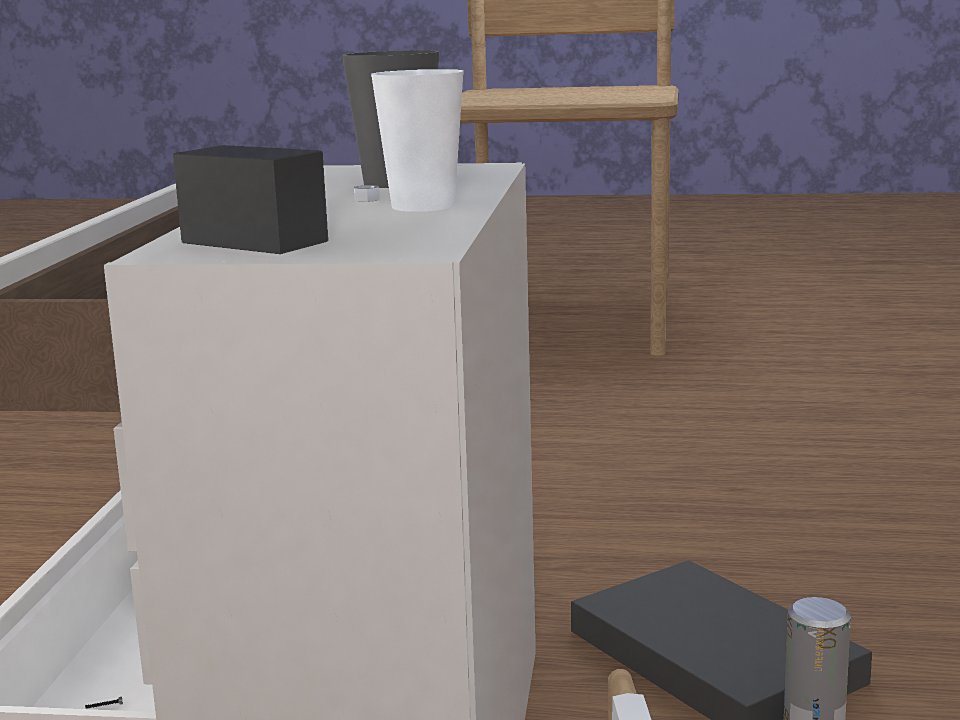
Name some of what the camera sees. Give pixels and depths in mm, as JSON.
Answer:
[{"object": "nut", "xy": [366, 193], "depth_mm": 989}]

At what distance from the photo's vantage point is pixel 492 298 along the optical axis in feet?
3.04

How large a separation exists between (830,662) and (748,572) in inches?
15.34

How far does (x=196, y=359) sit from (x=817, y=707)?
0.64 meters

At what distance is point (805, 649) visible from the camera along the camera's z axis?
109.6 cm

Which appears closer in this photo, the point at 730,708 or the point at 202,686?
the point at 202,686

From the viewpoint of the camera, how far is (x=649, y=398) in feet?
6.95

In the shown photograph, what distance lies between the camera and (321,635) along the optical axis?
837mm

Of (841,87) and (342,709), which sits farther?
(841,87)

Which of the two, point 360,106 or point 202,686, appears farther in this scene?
point 360,106

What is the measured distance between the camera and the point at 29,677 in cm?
103.5

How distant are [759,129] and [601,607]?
300.3cm

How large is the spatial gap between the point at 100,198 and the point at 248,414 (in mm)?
3905

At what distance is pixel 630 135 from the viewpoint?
4.13 m

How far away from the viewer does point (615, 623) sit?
4.258 feet

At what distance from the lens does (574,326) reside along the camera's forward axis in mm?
2583

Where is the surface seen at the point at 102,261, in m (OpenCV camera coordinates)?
(-0.293, -0.076, 0.991)

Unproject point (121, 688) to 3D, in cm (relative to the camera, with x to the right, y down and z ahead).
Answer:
(-29.9, 27.4, 106.3)
